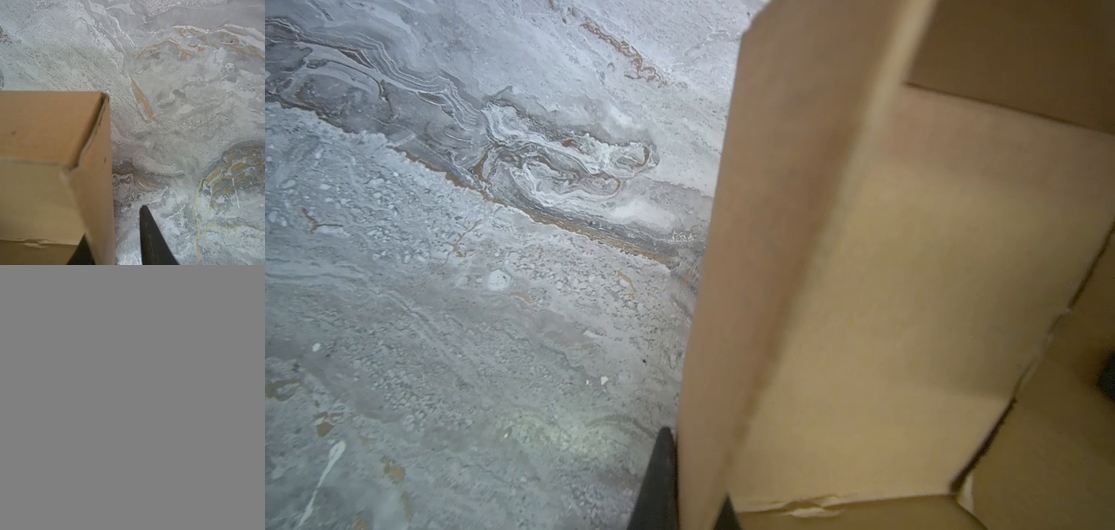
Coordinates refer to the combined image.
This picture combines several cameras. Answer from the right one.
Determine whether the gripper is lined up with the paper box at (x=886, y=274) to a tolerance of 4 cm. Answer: No
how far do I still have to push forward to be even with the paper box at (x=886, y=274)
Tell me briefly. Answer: I'd say 5.5 cm.
